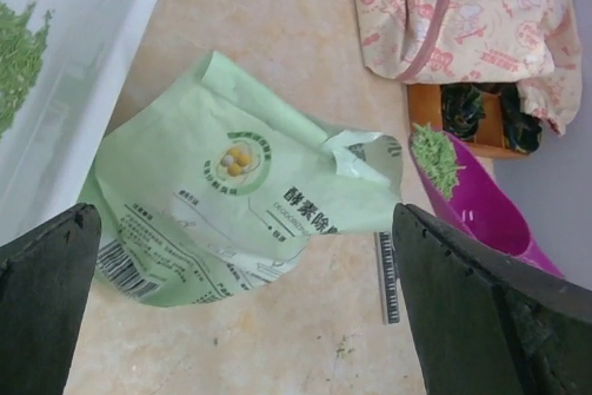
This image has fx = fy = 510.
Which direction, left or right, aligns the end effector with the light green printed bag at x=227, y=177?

Left

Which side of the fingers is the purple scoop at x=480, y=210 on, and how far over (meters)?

Right 0.183 meters

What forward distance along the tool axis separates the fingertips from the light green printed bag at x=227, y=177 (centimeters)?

12.9 centimeters

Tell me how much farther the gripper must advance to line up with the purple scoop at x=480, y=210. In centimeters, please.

13.7 centimeters

